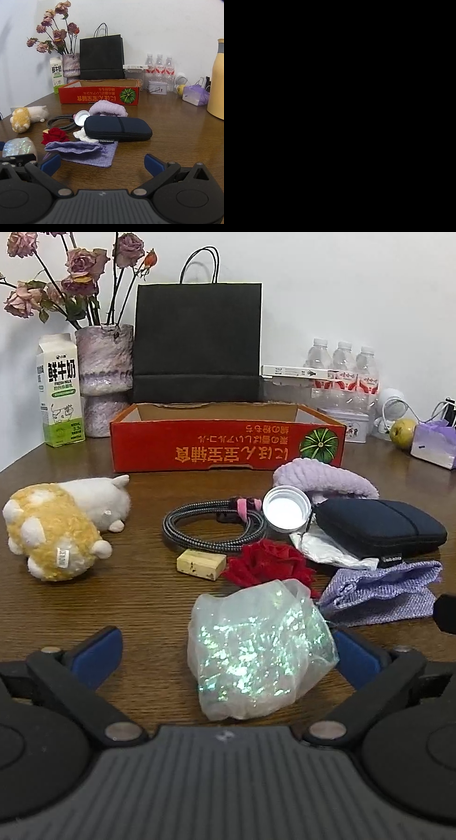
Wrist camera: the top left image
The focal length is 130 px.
Question: I'd like the distance from the camera to the dark case at pixel (x=116, y=129). [inches] Return JSON.
Answer: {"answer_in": 9.6}

Question: I'd like the distance from the camera to the surface at (x=127, y=97). [inches] Return JSON.
Answer: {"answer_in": 18.4}

Question: I'd like the distance from the camera to the surface at (x=55, y=213). [inches] Return JSON.
Answer: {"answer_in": 1.3}

Question: I'd like the distance from the camera to the surface at (x=112, y=162). [inches] Return JSON.
Answer: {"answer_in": 8.0}

Question: I'd like the distance from the camera to the surface at (x=57, y=174). [inches] Return JSON.
Answer: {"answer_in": 6.8}

Question: I'd like the distance from the camera to the surface at (x=39, y=54). [inches] Return JSON.
Answer: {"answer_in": 33.2}

Question: Find the distance between the surface at (x=34, y=170) and the camera. [inches] Return JSON.
Answer: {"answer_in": 2.6}

